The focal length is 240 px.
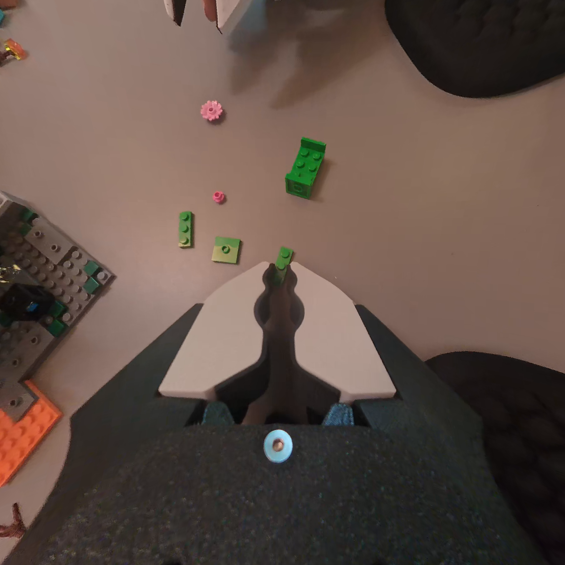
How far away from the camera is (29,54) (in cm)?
19.3

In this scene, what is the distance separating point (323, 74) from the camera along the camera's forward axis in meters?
0.170

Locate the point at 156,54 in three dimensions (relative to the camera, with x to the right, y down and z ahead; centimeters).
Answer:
(-9.7, -17.7, 18.4)

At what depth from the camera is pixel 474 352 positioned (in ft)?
0.413

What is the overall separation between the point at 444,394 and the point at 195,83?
9.32 inches

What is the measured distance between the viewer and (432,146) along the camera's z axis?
0.506 ft

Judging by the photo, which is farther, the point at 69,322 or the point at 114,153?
the point at 114,153

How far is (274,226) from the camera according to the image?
154 millimetres

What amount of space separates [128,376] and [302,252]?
110 mm

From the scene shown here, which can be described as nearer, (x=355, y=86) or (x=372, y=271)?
(x=372, y=271)

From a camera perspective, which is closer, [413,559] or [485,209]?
[413,559]

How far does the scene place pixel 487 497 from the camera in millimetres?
46

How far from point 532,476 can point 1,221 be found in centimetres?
32.3

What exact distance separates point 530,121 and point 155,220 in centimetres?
25.2

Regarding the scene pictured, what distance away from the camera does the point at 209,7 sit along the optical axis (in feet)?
0.513

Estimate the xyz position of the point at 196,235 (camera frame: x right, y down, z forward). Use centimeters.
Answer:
(-5.7, -3.1, 15.6)

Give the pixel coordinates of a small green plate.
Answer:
(283, 263)

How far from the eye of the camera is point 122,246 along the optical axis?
0.521ft
